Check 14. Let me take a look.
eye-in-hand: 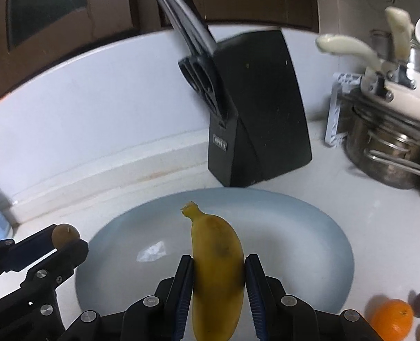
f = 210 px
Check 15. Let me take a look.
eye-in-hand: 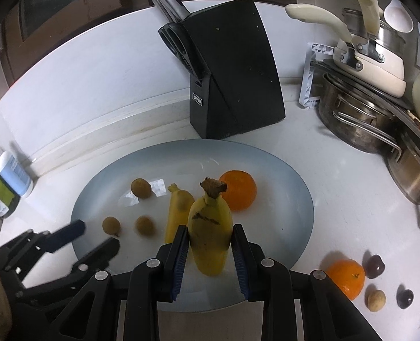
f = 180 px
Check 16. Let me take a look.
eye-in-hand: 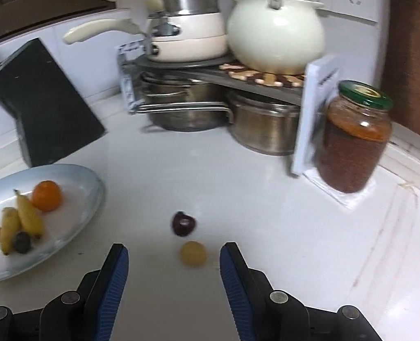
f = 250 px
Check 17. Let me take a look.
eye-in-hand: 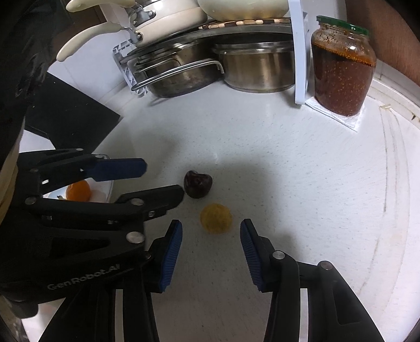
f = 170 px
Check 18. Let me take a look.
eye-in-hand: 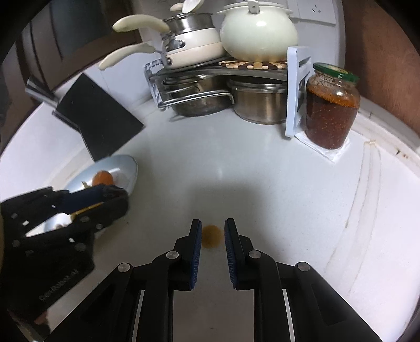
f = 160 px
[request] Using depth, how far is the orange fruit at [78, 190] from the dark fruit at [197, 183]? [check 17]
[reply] roughly 19.0 cm
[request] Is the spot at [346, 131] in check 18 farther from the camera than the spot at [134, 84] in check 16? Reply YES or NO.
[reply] NO
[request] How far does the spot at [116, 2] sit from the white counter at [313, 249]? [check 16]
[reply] roughly 66.6 cm
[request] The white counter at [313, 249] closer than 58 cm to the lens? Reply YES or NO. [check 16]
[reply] YES
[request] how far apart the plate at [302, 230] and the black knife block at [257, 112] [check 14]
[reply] roughly 15.8 cm
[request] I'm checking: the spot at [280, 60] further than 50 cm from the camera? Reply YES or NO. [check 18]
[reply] NO
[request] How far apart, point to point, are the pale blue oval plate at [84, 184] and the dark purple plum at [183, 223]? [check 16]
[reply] roughly 17.2 cm
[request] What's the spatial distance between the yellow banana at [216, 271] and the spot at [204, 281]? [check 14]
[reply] roughly 0.8 cm
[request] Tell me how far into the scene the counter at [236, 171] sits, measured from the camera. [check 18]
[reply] roughly 25.1 cm
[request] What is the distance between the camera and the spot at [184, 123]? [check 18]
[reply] roughly 38.5 cm
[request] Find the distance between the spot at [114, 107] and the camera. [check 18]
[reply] roughly 31.5 cm
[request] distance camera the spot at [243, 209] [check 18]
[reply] roughly 20.7 cm
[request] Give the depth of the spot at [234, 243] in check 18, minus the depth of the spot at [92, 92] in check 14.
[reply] -20.2 cm
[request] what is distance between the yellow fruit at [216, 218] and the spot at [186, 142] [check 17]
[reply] roughly 13.1 cm
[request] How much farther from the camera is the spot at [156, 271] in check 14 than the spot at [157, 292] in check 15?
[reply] 15.4 cm
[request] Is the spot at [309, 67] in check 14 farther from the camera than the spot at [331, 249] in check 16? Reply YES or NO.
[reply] YES
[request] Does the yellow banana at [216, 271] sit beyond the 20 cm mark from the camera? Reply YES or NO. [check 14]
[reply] NO
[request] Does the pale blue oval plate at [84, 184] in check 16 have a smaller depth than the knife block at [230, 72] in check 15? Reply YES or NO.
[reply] NO
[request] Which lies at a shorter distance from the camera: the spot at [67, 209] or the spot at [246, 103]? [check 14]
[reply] the spot at [246, 103]
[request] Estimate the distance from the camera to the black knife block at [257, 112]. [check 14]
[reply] roughly 26.5 cm
